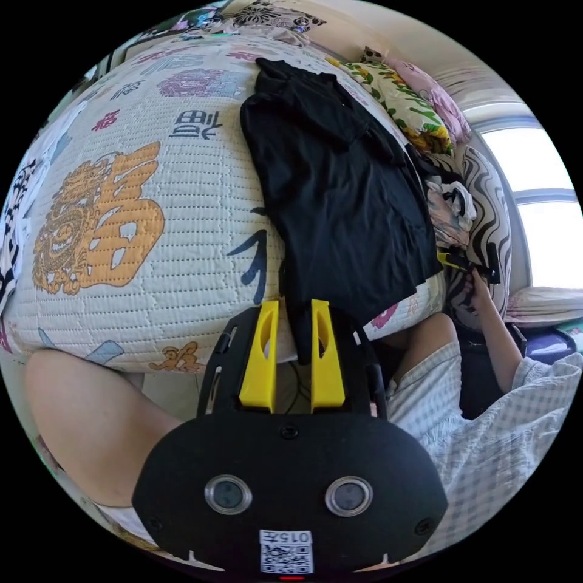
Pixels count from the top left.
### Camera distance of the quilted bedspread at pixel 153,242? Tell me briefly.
About 127 mm.

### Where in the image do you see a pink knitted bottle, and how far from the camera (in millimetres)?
I can't find the pink knitted bottle in this picture.

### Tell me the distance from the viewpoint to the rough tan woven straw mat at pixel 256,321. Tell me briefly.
I can't find the rough tan woven straw mat in this picture.

